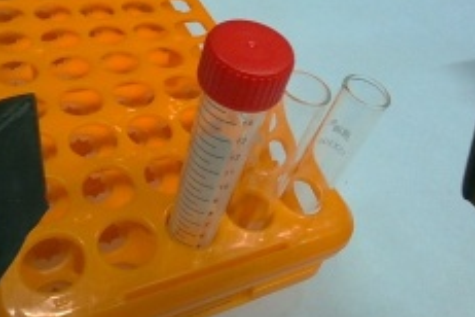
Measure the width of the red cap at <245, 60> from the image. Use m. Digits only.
0.019
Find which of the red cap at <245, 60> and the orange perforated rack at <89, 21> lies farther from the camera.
orange perforated rack
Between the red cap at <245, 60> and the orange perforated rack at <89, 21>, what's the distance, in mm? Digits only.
152
